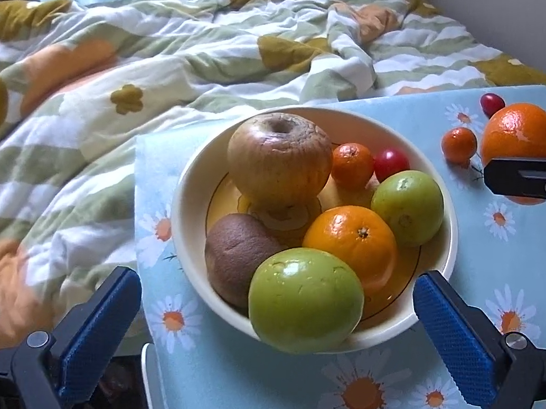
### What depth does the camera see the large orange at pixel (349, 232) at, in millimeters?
179 mm

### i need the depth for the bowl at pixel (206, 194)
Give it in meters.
0.24 m

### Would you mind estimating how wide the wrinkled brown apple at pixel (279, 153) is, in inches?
3 in

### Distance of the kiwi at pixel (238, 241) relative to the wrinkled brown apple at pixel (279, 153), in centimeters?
6 cm

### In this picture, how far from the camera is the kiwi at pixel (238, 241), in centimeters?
19 cm

